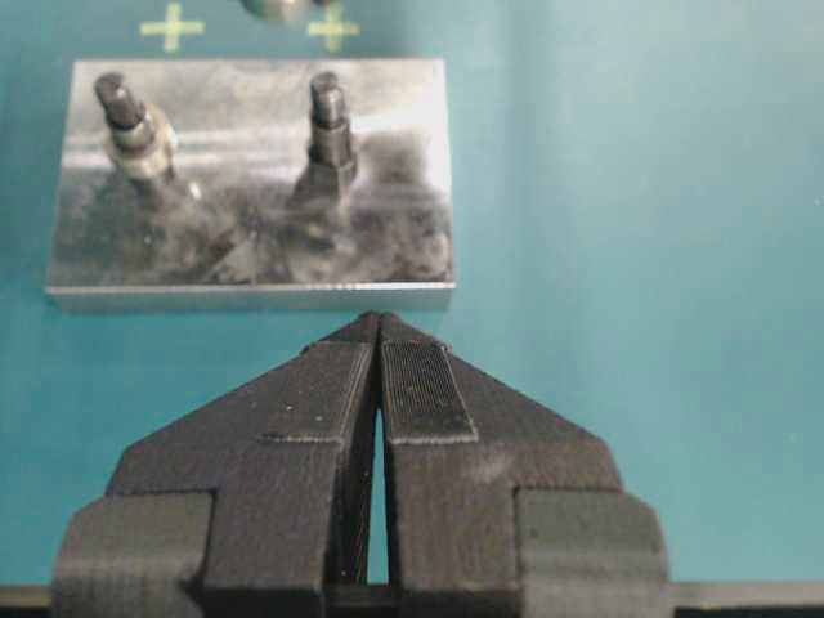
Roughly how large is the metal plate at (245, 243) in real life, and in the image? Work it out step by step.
True size ~ 14.4 cm
Edge pixels: (60, 185), (449, 183)
Size in pixels = sqrt((449 - 60)**2 + (185 - 183)**2) = 389 px
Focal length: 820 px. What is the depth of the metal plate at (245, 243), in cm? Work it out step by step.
Distance from the camera = focal length * true size / size in pixels = 820 * 14.4 / 389 = 30.4 cm
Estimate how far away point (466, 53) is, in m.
0.35
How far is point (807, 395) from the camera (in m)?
0.30
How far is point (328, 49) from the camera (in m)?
0.35
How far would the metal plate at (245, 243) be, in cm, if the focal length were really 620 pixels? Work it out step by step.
Distance from the camera = focal length * true size / size in pixels = 620 * 14.4 / 389 = 23.0 cm
